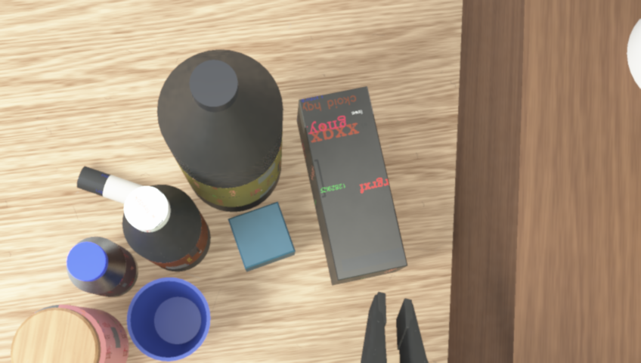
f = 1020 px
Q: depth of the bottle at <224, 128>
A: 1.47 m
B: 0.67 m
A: B
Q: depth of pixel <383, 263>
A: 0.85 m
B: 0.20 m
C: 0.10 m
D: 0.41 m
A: A
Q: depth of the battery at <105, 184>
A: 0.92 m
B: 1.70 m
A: A
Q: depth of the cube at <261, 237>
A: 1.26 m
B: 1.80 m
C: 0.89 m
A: C
